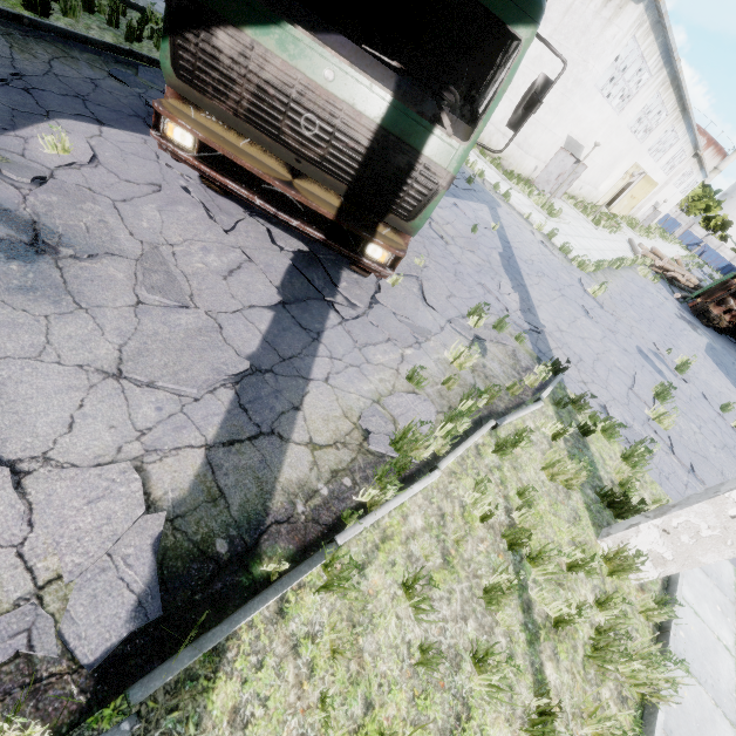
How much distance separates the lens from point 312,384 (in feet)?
13.6

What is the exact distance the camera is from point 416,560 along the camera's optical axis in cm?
342

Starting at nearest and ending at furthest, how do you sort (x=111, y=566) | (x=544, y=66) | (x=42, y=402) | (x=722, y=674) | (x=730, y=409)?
(x=111, y=566), (x=42, y=402), (x=722, y=674), (x=730, y=409), (x=544, y=66)

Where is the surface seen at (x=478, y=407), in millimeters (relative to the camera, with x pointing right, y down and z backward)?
(1445, 510, -4879)

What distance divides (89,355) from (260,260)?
8.11 feet

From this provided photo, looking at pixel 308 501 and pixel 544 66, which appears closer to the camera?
pixel 308 501

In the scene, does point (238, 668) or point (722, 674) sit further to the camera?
point (722, 674)

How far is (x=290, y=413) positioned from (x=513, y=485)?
297cm

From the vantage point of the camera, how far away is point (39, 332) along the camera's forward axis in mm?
3087

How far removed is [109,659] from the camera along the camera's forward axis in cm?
213

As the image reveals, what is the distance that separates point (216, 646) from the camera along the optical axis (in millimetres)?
2380

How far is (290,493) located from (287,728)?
1.48 m

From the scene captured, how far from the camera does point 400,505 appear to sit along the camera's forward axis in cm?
371

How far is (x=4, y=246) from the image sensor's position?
342 centimetres

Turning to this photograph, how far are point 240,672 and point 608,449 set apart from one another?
6.52 m

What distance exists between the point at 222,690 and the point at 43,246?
4.05 m

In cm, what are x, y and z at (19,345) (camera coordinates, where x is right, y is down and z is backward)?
(-273, -18, -295)

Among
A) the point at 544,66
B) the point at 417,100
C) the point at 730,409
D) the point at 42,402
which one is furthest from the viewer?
the point at 544,66

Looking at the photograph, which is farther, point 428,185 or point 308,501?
point 428,185

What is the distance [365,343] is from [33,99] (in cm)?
536

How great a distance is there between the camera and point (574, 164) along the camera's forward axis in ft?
73.7

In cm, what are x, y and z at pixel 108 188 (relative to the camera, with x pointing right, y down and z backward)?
(-313, -217, -456)

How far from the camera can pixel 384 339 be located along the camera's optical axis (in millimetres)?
5286
